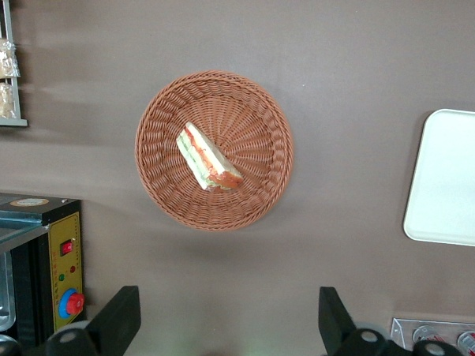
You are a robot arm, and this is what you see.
From the wrist camera view, is the sandwich at column 207, row 158 on the gripper's left side? -> yep
Depth to the sandwich at column 207, row 158, please. Measure in millimeters. -> It's about 521 mm away.
In image space from the wrist cam, does the gripper go up or down toward the sandwich at column 207, row 158? -> Direction: up.
